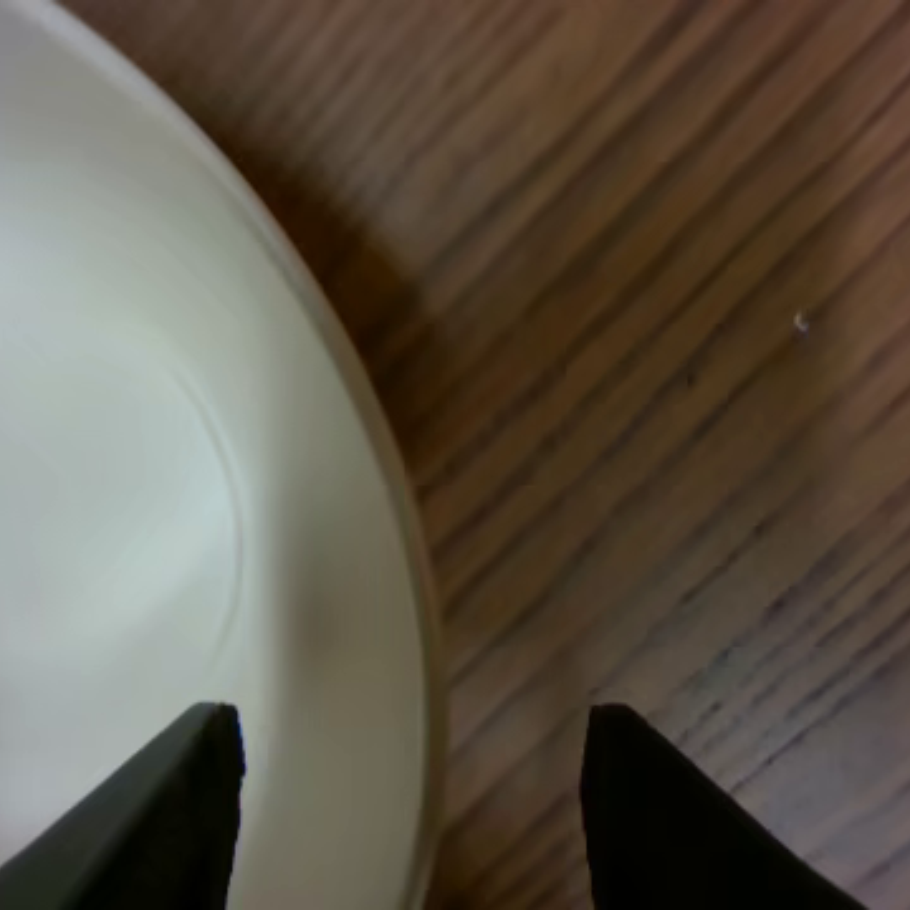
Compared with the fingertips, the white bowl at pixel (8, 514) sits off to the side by 2.8 inches to the left.
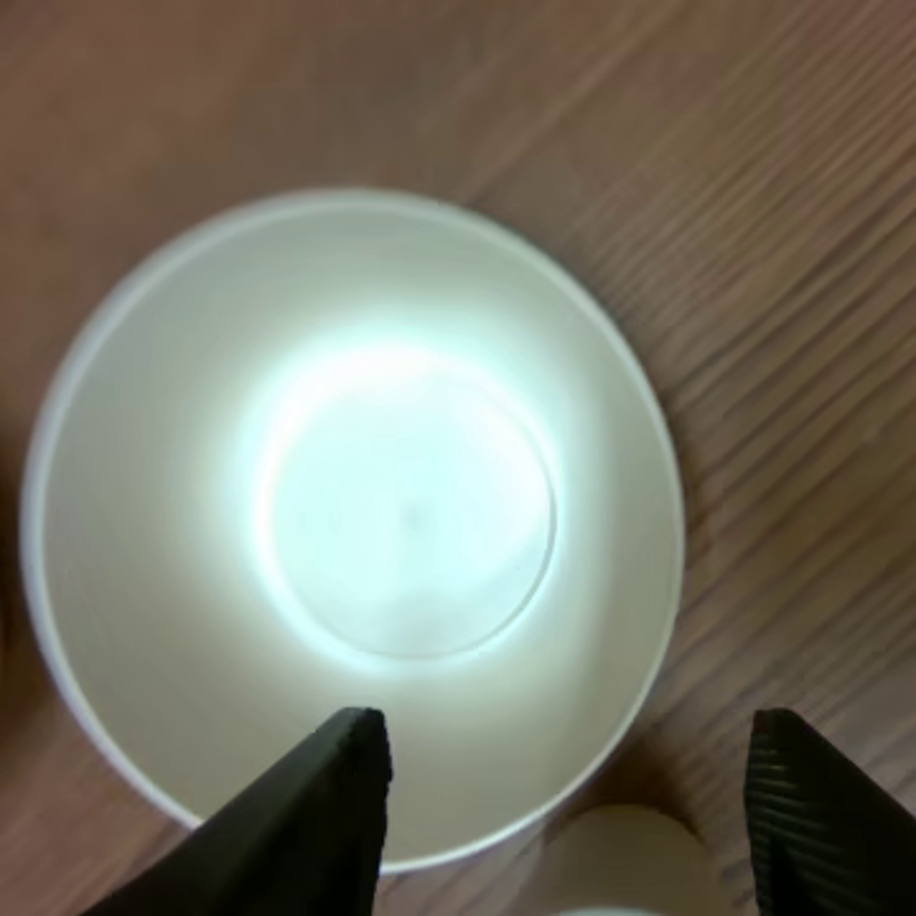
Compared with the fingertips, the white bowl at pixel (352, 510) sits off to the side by 2.6 inches to the left.
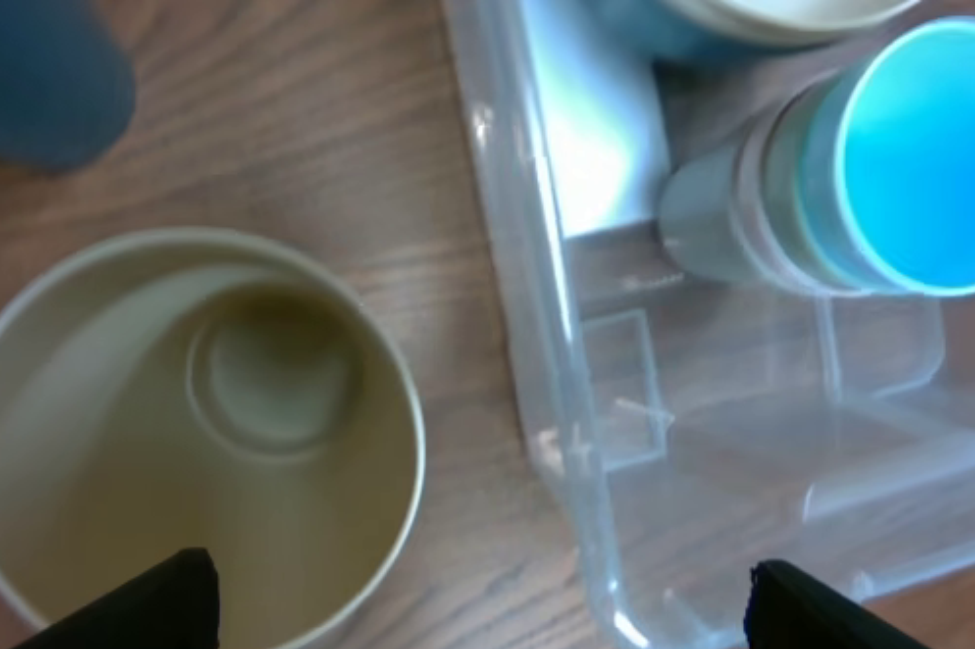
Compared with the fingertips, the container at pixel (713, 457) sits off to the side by 4.7 inches to the right.
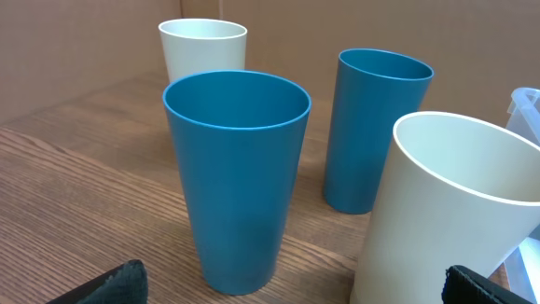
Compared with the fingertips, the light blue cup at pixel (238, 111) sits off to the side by 1.9 inches to the left.
